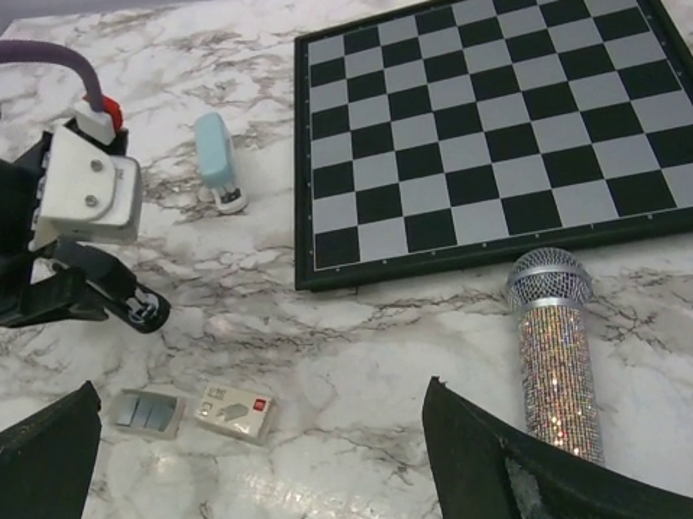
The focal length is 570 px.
The arm's lateral step to align the jaws with the small cream box at column 236, row 414 is 26 millimeters to the left.
Of the two candidates, the glittery microphone at column 554, row 352 and the staples at column 149, row 409, the one nearest the TCP is the glittery microphone.
